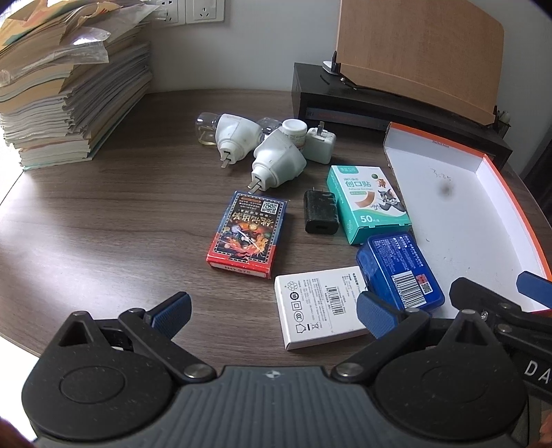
**How much distance separates the camera from the white adapter at (320, 143), in centimeters?**
32 centimeters

**What is the depth value of the card pack at (247, 234), in centimeters?**
24 centimeters

**Estimate the camera's range to the white flat box at (318, 306). Use centimeters.**
19 centimeters

**For the small white bottle at (295, 131) and the surface at (239, 278), whose distance to the camera is larger?**
the small white bottle at (295, 131)

